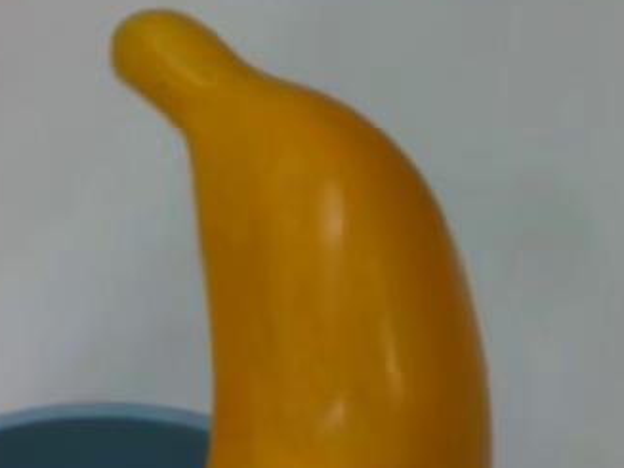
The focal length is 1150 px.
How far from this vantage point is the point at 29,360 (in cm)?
41.4

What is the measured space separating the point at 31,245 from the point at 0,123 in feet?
0.272

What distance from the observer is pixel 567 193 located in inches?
15.82

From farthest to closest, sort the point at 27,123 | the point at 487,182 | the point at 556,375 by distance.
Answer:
the point at 27,123 → the point at 487,182 → the point at 556,375

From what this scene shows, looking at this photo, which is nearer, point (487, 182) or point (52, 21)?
point (487, 182)

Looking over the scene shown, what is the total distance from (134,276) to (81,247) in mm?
31

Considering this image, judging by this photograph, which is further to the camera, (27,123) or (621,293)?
(27,123)

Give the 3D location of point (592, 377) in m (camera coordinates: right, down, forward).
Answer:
(0.084, 0.043, 0.355)

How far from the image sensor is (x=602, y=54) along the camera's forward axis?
44.0 cm

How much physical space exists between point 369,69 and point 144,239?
0.115 meters

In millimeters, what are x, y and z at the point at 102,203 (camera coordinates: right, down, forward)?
(-84, -12, 458)

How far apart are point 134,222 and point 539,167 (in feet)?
0.502

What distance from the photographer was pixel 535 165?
0.413 meters

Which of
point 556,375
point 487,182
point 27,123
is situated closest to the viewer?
point 556,375

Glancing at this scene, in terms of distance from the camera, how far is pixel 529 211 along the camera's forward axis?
1.317 ft

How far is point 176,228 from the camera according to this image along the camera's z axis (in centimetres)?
43.8

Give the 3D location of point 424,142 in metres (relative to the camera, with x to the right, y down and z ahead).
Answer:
(0.042, -0.034, 0.434)

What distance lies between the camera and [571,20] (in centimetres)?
45.6

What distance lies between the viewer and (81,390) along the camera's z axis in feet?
1.310

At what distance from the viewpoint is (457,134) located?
43.3 cm

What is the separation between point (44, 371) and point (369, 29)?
195 millimetres

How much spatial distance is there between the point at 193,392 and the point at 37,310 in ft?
0.264

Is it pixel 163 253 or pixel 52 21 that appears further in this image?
pixel 52 21
